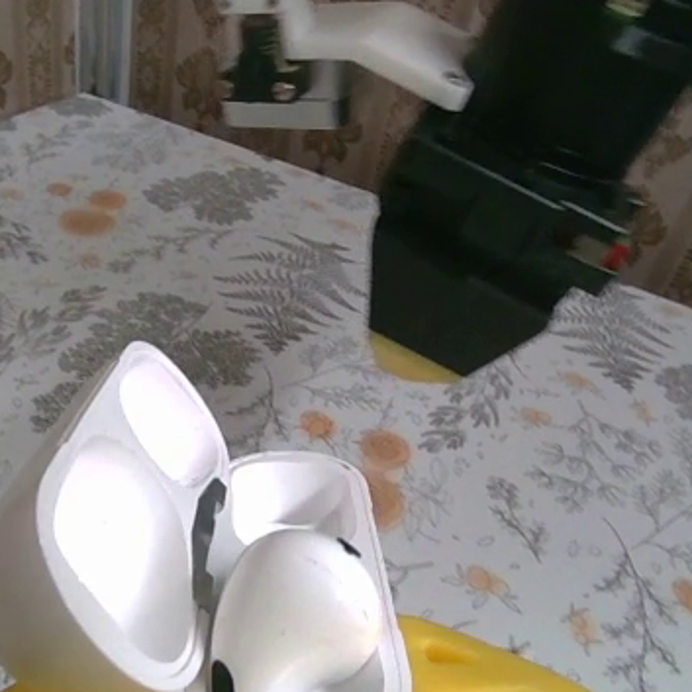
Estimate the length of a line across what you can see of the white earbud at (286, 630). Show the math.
Physical size ~ 1.5 cm
Edge pixels: (212, 630), (383, 630)
Apparent size = 383 - 212 = 171 px
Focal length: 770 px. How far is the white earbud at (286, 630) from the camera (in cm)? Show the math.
Depth = focal length * physical size / apparent size = 770 * 1.5 / 171 = 6.8 cm
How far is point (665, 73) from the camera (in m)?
0.185
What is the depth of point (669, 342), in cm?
54.8
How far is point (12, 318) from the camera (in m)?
0.452
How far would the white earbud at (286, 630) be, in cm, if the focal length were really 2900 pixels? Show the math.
Depth = focal length * physical size / apparent size = 2900 * 1.5 / 171 = 25.4 cm
